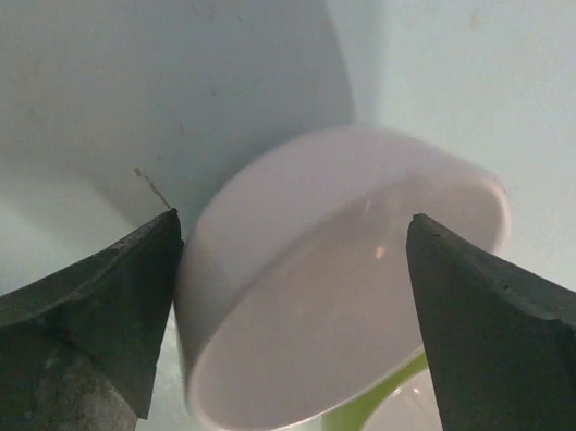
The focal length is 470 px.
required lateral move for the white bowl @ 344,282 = Right.
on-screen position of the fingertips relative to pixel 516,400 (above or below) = Above.
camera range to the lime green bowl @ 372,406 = 20.4 centimeters.
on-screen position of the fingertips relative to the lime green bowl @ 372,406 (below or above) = Above.
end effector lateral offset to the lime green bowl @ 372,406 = 3.4 centimeters right.
